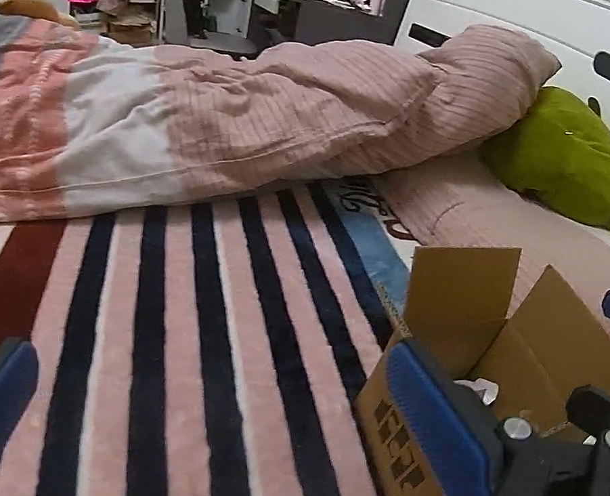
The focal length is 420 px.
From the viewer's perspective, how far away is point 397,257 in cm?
61.1

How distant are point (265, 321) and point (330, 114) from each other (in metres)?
0.316

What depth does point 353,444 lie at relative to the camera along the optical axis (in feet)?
1.157

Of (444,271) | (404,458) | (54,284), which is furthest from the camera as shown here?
(54,284)

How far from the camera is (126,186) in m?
0.505

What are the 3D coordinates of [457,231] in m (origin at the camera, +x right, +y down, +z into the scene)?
(0.235, -0.022, 0.606)

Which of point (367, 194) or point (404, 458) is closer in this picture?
point (404, 458)

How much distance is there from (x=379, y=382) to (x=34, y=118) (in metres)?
0.521

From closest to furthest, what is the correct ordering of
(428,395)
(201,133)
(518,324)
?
(428,395) < (518,324) < (201,133)

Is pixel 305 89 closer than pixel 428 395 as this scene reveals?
No

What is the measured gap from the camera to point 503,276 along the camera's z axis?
14.15 inches

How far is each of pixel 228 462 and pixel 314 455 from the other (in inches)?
2.97

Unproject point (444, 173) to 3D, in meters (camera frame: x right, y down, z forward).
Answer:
(0.253, -0.125, 0.705)

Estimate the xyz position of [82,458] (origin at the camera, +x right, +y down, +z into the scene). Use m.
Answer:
(-0.165, 0.172, 0.264)

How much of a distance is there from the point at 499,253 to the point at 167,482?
0.339 m

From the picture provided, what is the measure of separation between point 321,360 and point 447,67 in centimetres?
53.3

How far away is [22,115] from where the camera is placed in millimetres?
435

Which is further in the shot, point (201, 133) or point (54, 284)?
point (201, 133)

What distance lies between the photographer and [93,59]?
555mm

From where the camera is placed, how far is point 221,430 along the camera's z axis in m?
0.330

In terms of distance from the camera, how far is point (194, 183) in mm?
541

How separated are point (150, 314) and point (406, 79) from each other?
46.4 cm

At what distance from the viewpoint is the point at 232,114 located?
0.564m
